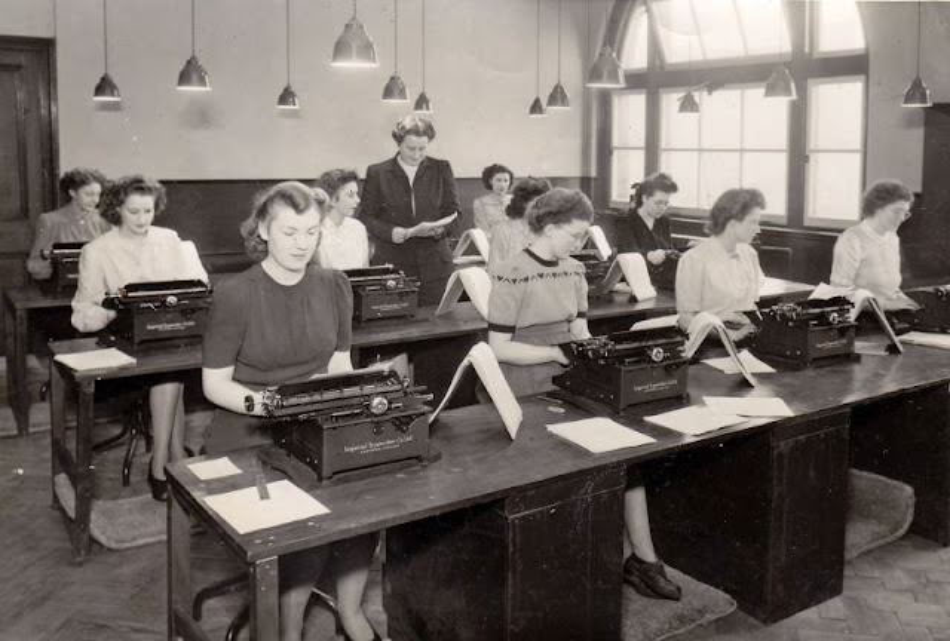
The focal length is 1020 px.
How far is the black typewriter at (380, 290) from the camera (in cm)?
500.8
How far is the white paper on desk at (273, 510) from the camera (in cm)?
245.9
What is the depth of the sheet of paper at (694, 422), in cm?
327.0
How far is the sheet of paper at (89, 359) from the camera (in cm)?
402.0
